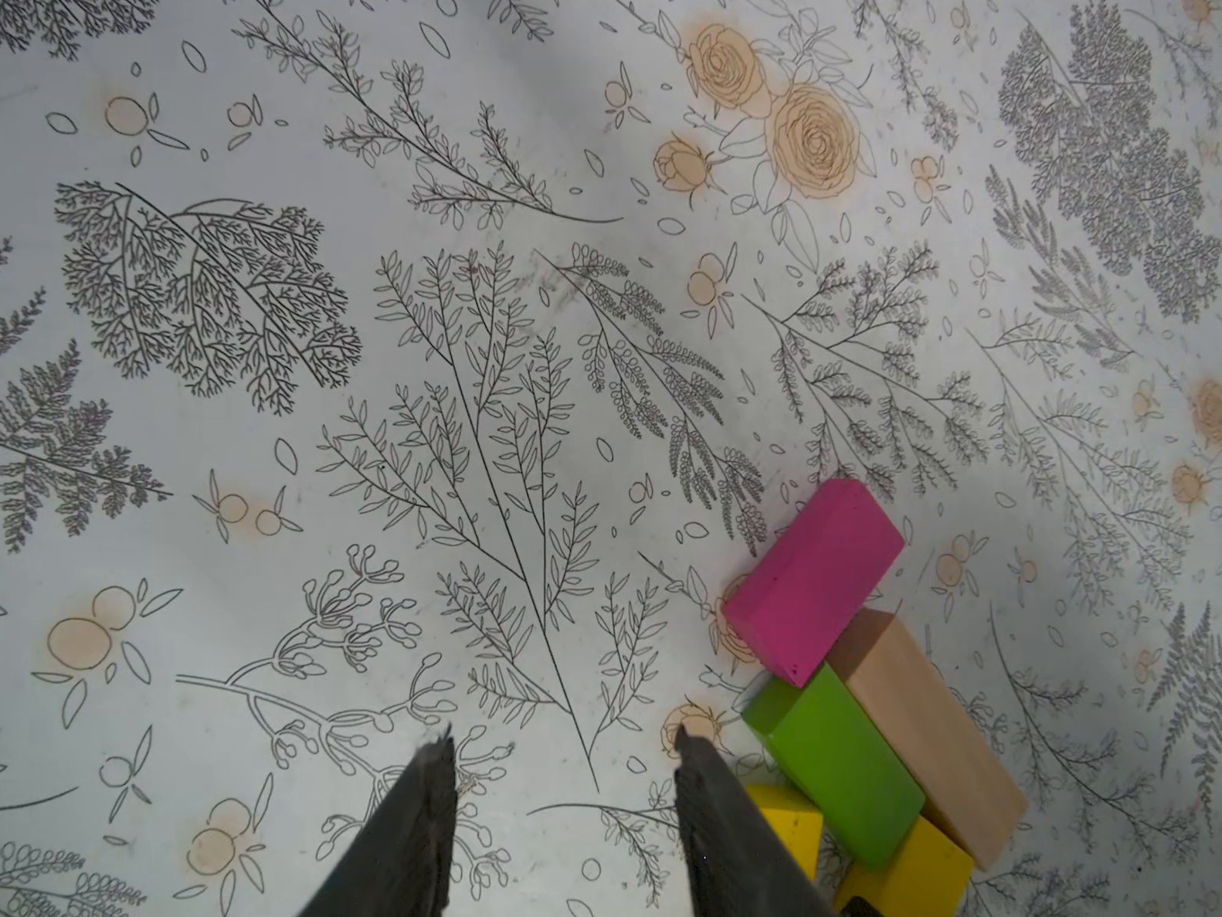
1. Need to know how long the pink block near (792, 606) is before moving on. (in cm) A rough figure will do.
6 centimetres end to end.
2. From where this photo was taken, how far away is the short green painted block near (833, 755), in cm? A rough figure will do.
17 centimetres from the camera.
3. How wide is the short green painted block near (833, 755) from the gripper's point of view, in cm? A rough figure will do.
3 centimetres, roughly.
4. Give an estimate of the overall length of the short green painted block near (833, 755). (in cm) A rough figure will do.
Somewhere around 7 centimetres.
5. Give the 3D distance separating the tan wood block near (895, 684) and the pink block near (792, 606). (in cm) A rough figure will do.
Best guess: 5 centimetres.
